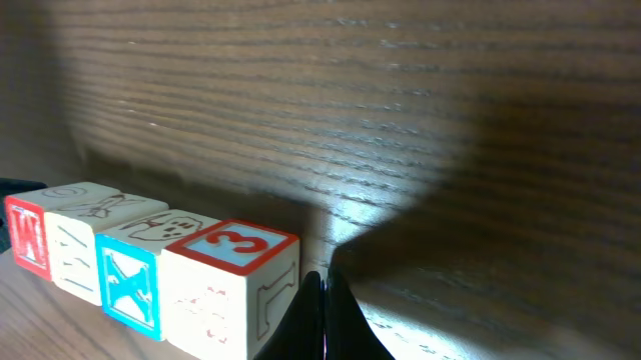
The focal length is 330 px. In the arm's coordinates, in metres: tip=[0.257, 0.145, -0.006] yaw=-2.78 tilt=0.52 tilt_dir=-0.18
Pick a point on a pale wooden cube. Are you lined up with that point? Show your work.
Pale wooden cube: pixel (76, 221)
Going straight down, the gripper lands at: (328, 285)
Gap right in the image ~ -0.080 m
Gap up in the image ~ 0.017 m
Image right, in the arm's axes = (cos(yaw), sin(yaw)) = (cos(-2.78), sin(-2.78)) = (-0.935, -0.354)
Image up, in the arm's axes = (-sin(yaw), cos(yaw)) = (0.354, -0.935)
Move = gap right * image right + gap up * image up = -0.080 * (-0.935, -0.354) + 0.017 * (0.354, -0.935) = (0.081, 0.012) m
New position = tip + move = (0.257, 0.145) + (0.081, 0.012) = (0.338, 0.157) m
Length of the move = sqrt(0.081**2 + 0.012**2) = 0.082 m
Lined up (within 0.02 m)? 0.082 >= 0.02, so no
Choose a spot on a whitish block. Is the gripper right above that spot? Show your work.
Whitish block: pixel (130, 244)
Going straight down, the gripper lands at: (328, 285)
Gap right in the image ~ -0.051 m
Gap up in the image ~ 0.014 m
Image right, in the arm's axes = (cos(yaw), sin(yaw)) = (cos(-2.78), sin(-2.78)) = (-0.935, -0.354)
Image up, in the arm's axes = (-sin(yaw), cos(yaw)) = (0.354, -0.935)
Move = gap right * image right + gap up * image up = -0.051 * (-0.935, -0.354) + 0.014 * (0.354, -0.935) = (0.053, 0.005) m
New position = tip + move = (0.257, 0.145) + (0.053, 0.005) = (0.310, 0.150) m
Length of the move = sqrt(0.053**2 + 0.005**2) = 0.053 m
Lined up (within 0.02 m)? 0.053 >= 0.02, so no
